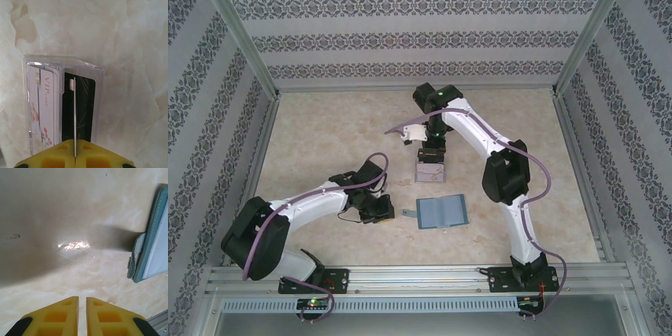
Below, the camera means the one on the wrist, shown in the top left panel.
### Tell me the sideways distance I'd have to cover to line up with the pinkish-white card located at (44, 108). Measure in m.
left: 0.032 meters

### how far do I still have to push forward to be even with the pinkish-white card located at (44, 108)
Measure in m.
0.064 meters

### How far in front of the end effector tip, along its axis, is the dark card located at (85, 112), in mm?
47 millimeters

